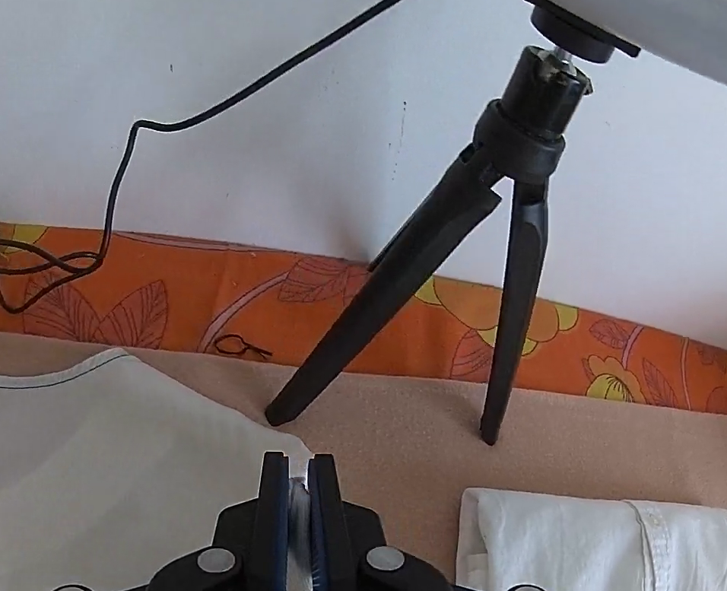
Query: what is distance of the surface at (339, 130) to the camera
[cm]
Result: 26.2cm
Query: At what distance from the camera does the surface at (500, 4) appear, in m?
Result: 0.204m
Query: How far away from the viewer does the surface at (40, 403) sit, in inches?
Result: 7.9in
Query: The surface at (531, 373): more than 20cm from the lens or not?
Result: Yep
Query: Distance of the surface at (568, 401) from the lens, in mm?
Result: 307mm
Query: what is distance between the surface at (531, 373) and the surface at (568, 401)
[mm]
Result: 35mm
